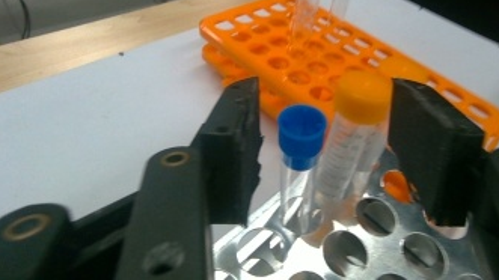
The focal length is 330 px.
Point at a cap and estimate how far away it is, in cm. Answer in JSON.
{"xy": [364, 89], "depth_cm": 11.8}
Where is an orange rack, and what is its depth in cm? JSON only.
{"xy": [244, 32], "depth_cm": 28.4}
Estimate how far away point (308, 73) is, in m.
0.253
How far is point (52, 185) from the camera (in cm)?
20.6
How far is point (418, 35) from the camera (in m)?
0.427
